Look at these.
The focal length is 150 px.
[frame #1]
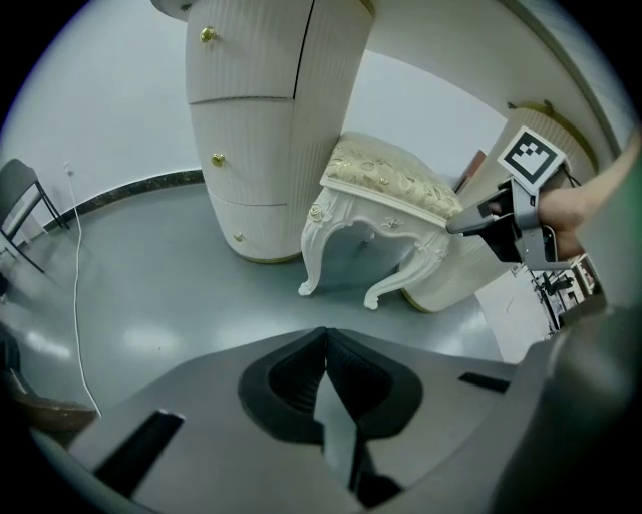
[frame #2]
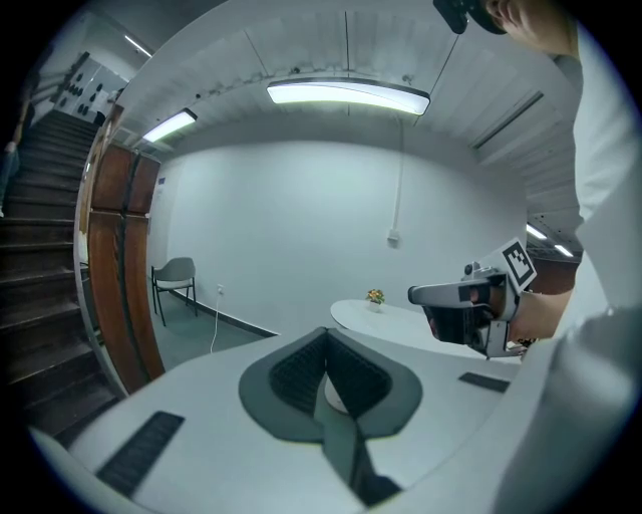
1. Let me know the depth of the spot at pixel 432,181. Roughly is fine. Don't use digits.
one thousand two hundred forty-two millimetres
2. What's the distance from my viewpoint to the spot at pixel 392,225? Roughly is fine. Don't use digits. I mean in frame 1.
two hundred thirty-one millimetres
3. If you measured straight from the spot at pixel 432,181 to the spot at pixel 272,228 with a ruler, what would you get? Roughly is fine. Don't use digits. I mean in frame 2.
one thousand seven hundred two millimetres
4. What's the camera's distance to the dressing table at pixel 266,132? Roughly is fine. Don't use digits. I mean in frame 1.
two hundred six millimetres
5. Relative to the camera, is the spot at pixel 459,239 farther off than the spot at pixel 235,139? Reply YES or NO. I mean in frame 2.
NO
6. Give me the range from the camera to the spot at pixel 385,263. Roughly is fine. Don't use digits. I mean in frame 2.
one thousand three hundred twenty-four millimetres
